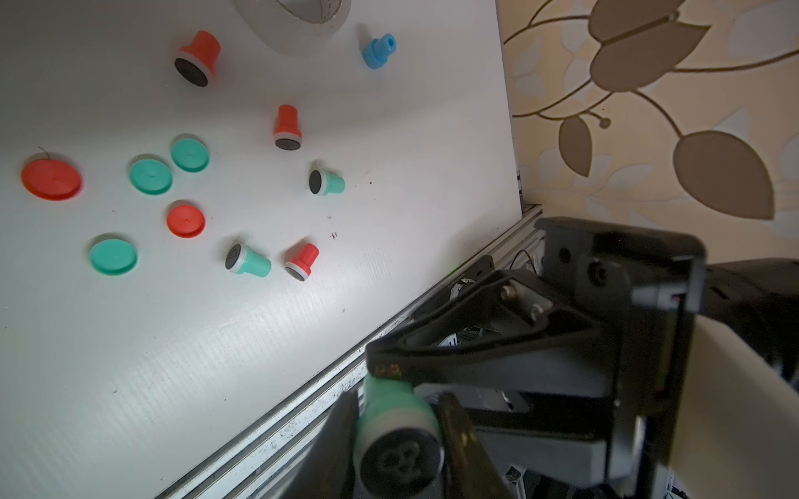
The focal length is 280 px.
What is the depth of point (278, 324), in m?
0.30
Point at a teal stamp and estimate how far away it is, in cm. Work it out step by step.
Location: (391, 414)
Opposite edges: (355, 434), (442, 446)
Size in pixels = sqrt((442 - 355)**2 + (446 - 434)**2) = 88 px
True size ~ 2.3 cm
Depth = focal length * true size / size in pixels = 280 * 2.3 / 88 = 7.3 cm
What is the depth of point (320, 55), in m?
0.30
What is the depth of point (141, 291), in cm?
22.7
